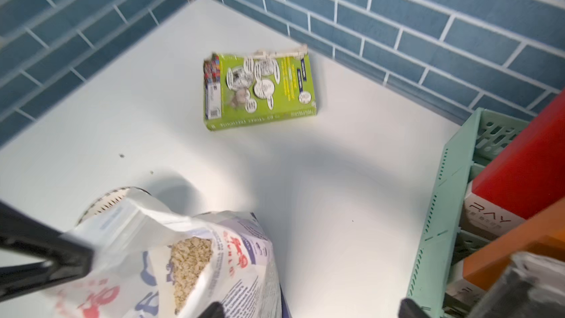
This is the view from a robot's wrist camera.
How much distance separates the camera from the green-covered book located at (259, 90)?
39.2 cm
The green-covered book located at (259, 90) right of the gripper? (Y/N)
N
